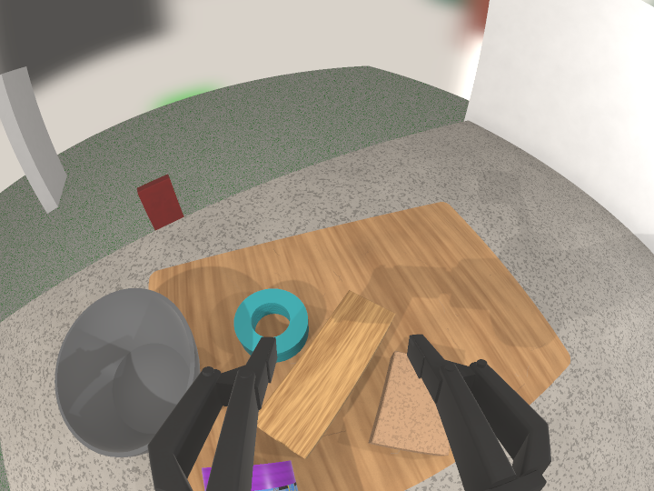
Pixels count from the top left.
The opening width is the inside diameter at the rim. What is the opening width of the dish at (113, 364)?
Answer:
125 mm.
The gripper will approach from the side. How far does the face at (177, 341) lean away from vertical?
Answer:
30 degrees.
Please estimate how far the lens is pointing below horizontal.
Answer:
47 degrees.
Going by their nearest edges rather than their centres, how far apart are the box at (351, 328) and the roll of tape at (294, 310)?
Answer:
13 mm.
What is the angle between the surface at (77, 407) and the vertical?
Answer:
18 degrees.
